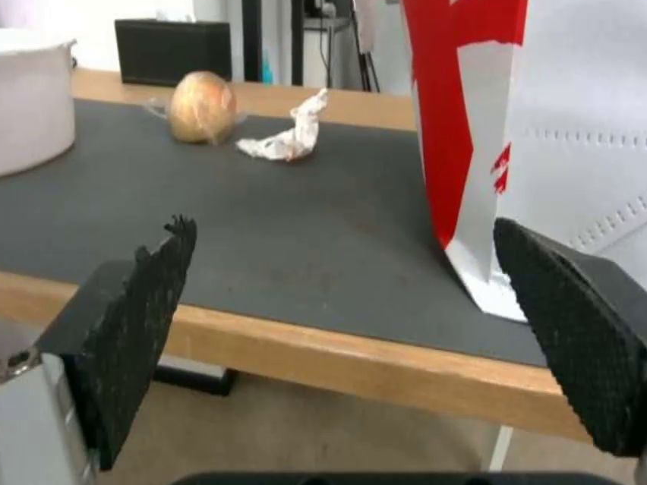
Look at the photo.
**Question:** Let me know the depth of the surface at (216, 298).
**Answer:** 245 mm

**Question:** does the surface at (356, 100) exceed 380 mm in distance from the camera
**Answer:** yes

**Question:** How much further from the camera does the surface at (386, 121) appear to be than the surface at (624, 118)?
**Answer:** 442 mm

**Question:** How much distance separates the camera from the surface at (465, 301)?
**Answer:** 250 mm

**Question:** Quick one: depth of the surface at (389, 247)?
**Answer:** 302 mm

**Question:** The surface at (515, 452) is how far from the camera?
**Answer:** 1083 mm

